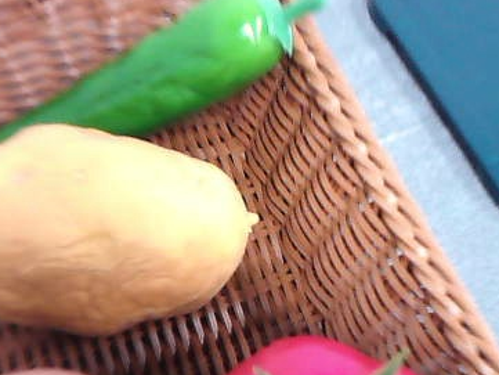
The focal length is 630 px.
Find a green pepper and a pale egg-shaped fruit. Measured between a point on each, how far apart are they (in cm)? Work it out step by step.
Green pepper: pixel (198, 61), depth ≈ 21.6 cm
Pale egg-shaped fruit: pixel (78, 230), depth ≈ 18.0 cm
Gap across the image ≈ 6.6 cm
Depth gap = 21.6 - 18.0 = 3.6 cm
Distance = sqrt(gap across the image^2 + depth gap^2) = sqrt(6.6^2 + 3.6^2) = 7.5 cm
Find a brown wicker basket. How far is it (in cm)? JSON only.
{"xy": [346, 264], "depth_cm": 22.1}
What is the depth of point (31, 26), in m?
0.233
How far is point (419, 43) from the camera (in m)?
0.311
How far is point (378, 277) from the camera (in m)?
0.208
